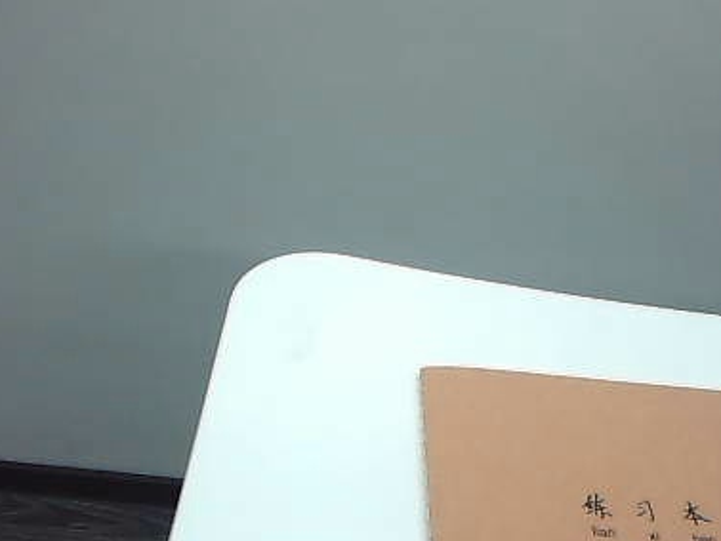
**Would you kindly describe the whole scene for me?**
A white table with a rounded corner stands in front of a plain grey wall. A tan booklet with Chinese characters on its cover lies on the table, partly out of view at the lower right. A dark floor and skirting are visible at the lower left.

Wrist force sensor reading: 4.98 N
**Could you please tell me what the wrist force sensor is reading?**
The wrist force sensor is reading 4.98 N.

**distance camera the white worktop seen at (306, 418)**
38.8 cm or so.

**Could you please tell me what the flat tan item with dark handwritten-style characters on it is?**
It looks like an exercise book with a plain tan cover.

